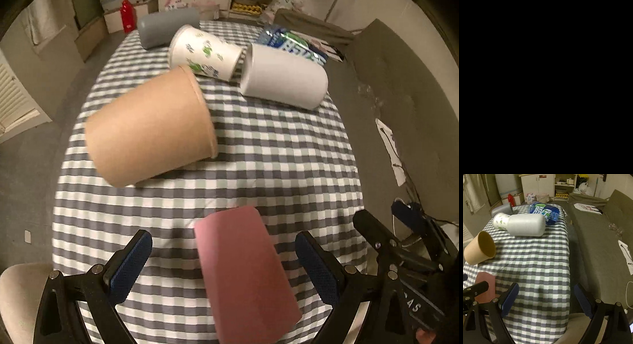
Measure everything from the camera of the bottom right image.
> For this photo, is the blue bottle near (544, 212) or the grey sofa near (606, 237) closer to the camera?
blue bottle
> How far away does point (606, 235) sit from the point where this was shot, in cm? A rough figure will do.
54
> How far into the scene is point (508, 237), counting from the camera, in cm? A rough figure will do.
25
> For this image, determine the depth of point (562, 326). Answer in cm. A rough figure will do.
12
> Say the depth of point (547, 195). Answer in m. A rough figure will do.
1.28
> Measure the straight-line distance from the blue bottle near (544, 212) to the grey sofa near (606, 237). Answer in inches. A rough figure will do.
23
